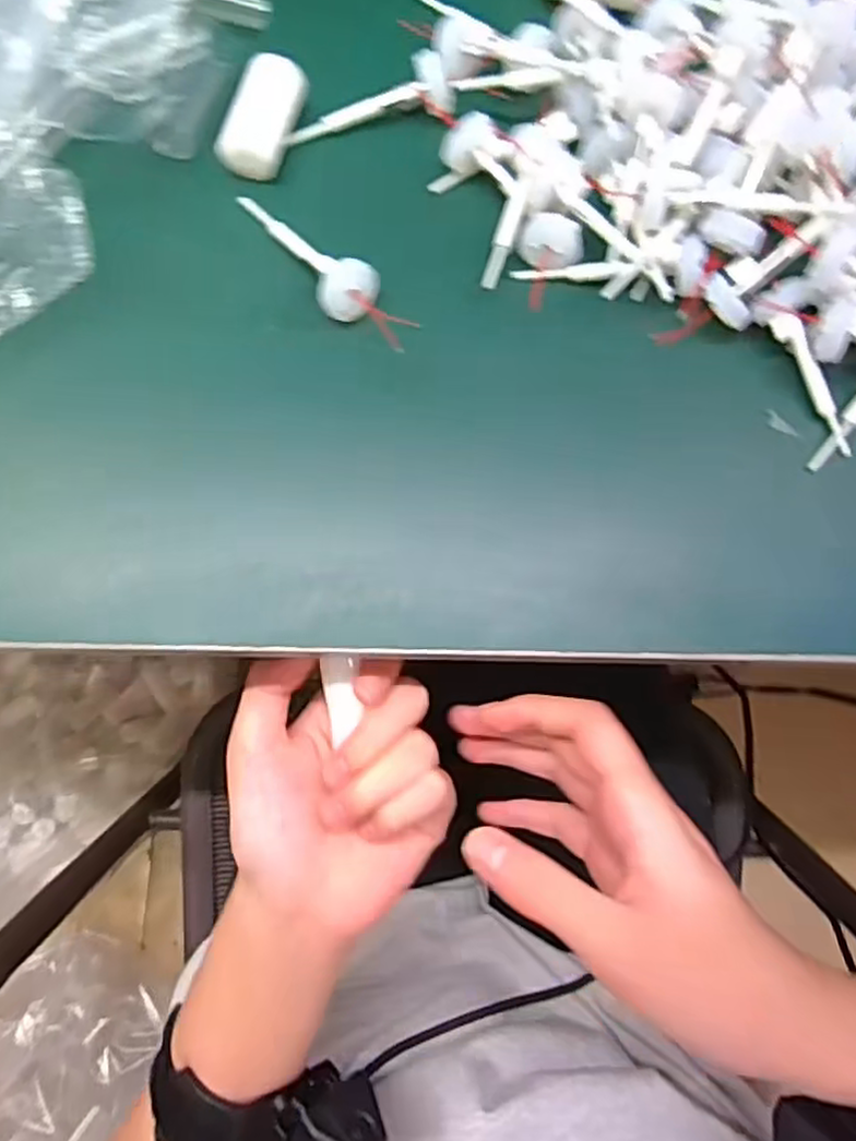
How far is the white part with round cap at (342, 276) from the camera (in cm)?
27.2
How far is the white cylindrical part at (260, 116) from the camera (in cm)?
28.4
